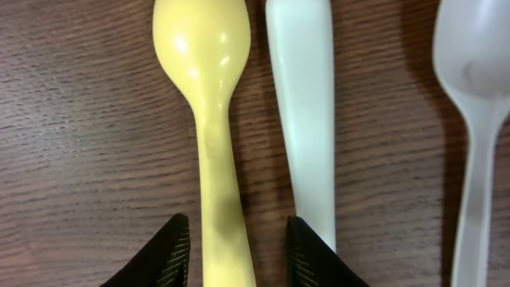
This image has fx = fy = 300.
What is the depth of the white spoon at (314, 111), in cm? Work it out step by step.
Actual size ~ 1.8 cm
Endpoints: (280, 115), (334, 110)
Size in pixels = sqrt((334 - 280)**2 + (115 - 110)**2) = 54 px
Distance = focal length * actual size / size in pixels = 300 * 1.8 / 54 = 10.0 cm
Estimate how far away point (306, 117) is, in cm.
10.2
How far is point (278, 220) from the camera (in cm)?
11.6
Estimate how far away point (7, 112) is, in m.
0.12
